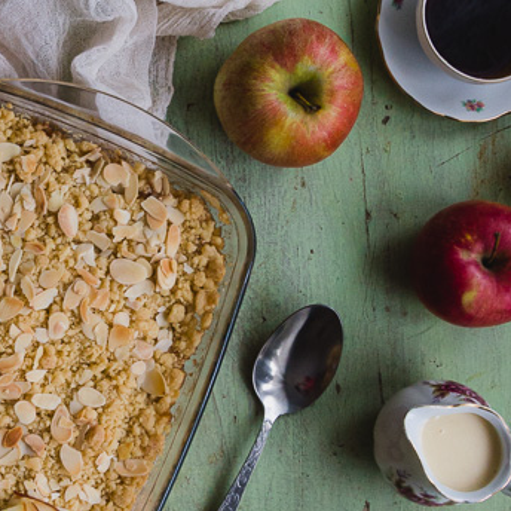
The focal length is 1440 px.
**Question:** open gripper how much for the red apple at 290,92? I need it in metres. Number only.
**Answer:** 0.082

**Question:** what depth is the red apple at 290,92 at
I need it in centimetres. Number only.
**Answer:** 80.5

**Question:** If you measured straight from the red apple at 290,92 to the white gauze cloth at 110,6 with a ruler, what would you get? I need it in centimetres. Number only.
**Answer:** 11.2

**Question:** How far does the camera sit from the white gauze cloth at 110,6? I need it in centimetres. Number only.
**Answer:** 81.0

